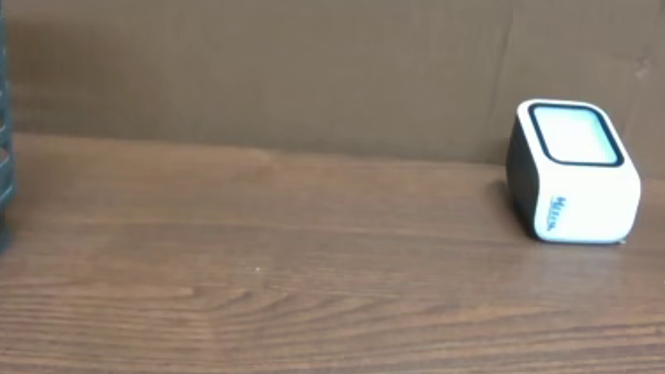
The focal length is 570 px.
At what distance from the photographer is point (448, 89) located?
1.971 feet

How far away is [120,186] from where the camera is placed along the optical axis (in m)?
0.523

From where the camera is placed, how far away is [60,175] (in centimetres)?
53.6

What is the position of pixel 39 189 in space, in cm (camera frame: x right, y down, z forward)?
(-25.7, 0.3, 50.9)

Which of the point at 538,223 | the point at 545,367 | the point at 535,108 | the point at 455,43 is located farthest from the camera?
the point at 455,43

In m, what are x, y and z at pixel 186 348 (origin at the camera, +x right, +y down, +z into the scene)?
(-0.089, 0.098, 0.342)

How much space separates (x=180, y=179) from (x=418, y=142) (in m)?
0.253

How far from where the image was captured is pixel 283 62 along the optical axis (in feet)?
1.957

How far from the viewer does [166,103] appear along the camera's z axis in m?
0.618

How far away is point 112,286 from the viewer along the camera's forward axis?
1.283 feet

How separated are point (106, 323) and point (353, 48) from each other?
1.184ft

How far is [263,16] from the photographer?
579 mm

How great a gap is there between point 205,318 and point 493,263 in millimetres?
225

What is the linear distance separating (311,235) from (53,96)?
0.343 metres

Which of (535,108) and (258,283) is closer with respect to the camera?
(258,283)

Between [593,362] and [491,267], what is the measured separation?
11.2 centimetres

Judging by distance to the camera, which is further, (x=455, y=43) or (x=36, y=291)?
(x=455, y=43)

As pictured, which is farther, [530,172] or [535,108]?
[535,108]

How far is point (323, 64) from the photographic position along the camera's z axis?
59.6 centimetres

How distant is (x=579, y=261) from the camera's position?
0.459m

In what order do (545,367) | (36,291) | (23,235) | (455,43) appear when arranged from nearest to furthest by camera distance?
1. (545,367)
2. (36,291)
3. (23,235)
4. (455,43)

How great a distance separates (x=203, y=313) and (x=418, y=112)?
1.112 feet

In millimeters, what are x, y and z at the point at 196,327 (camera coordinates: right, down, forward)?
(-86, 89, 359)
